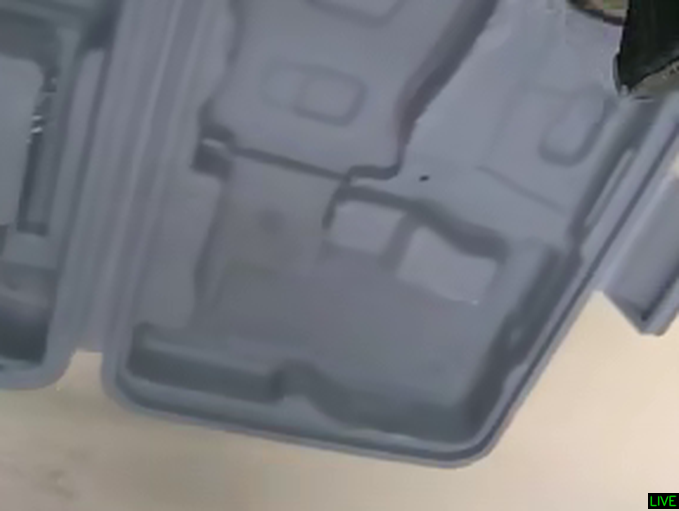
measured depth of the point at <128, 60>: 20.2 cm
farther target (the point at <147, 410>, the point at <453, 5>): the point at <147, 410>
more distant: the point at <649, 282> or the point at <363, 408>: the point at <363, 408>
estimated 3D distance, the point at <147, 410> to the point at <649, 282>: 14.0 cm
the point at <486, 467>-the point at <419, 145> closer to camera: the point at <419, 145>
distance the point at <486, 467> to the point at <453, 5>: 17.4 cm
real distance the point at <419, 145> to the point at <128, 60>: 7.1 cm
